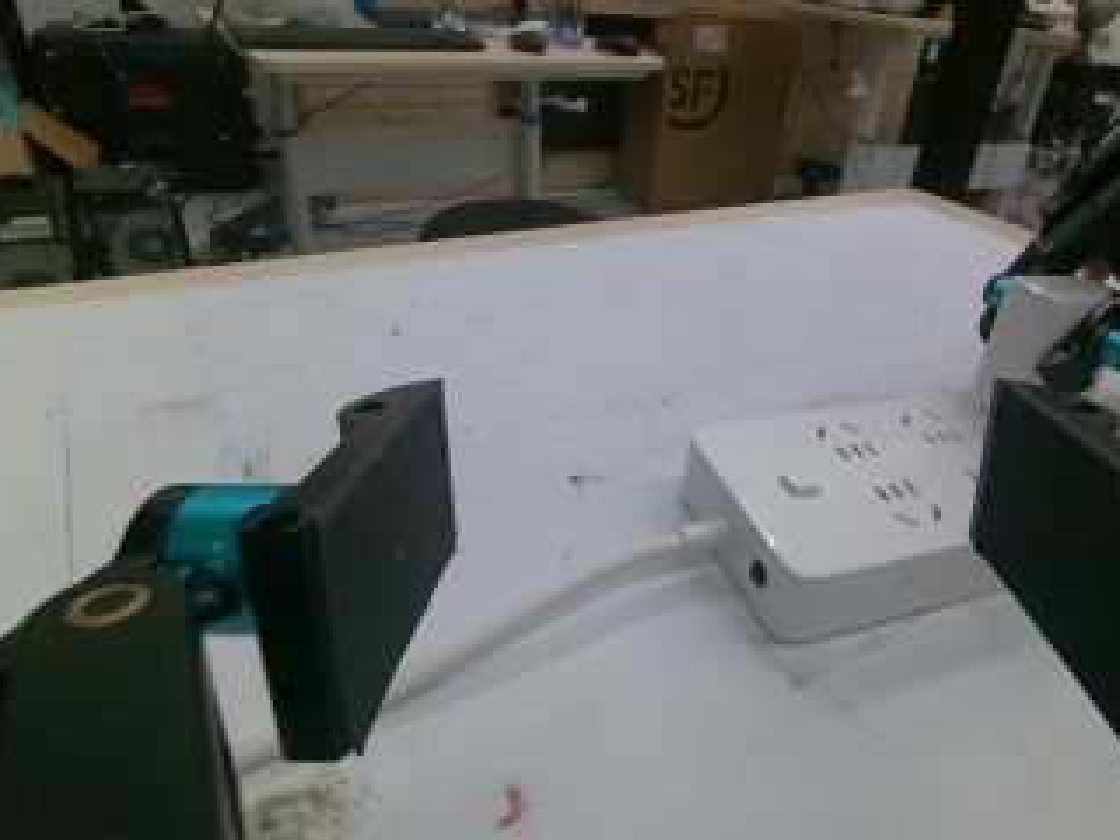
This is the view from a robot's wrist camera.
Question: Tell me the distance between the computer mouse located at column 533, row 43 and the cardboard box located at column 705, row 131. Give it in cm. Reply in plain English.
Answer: The real-world distance between the computer mouse located at column 533, row 43 and the cardboard box located at column 705, row 131 is approximately 125.0 cm.

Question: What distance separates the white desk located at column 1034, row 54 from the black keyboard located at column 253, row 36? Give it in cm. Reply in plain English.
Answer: Between the white desk located at column 1034, row 54 and the black keyboard located at column 253, row 36, the distance is 228.5 cm.

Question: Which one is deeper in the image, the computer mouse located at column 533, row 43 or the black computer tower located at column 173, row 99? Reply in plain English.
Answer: Between the black computer tower located at column 173, row 99 and the computer mouse located at column 533, row 43, the more distant from the lens is the black computer tower.

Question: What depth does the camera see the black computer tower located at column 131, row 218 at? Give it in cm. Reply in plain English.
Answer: From where the picture was taken, the black computer tower located at column 131, row 218 is about 140.3 cm away.

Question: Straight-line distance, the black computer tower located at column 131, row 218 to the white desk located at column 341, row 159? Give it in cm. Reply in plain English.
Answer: As the crow flies, the black computer tower located at column 131, row 218 to the white desk located at column 341, row 159 is 48.4 cm.

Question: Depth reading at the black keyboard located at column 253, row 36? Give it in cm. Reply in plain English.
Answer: The black keyboard located at column 253, row 36 appears at a camera distance of 128.3 cm.

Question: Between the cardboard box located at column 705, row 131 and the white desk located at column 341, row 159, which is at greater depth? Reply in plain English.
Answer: Between the cardboard box located at column 705, row 131 and the white desk located at column 341, row 159, the greater distance from the camera belongs to the cardboard box.

